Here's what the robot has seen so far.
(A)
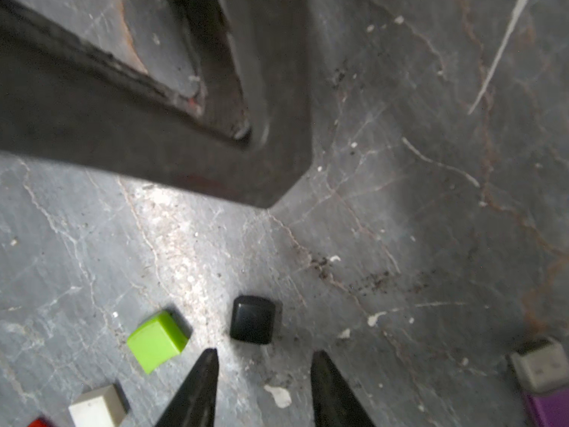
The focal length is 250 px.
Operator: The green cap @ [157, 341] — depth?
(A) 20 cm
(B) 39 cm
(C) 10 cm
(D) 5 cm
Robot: C
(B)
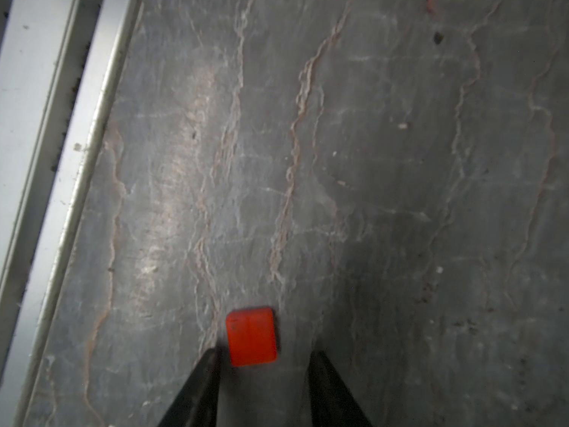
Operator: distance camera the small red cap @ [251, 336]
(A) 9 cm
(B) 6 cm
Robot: A
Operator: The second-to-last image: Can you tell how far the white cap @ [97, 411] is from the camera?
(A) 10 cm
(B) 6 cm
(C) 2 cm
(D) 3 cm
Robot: A
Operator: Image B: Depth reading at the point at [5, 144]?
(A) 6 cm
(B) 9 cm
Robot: B
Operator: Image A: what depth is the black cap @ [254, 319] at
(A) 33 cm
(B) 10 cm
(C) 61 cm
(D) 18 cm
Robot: B
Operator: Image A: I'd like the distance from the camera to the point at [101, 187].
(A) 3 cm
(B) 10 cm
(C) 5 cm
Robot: B
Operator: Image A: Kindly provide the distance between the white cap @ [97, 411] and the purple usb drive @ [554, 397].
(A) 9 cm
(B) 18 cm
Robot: B
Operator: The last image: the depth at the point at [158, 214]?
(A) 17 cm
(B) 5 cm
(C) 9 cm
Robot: C
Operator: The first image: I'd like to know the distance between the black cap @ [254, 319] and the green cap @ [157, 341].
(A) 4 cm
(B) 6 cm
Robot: A
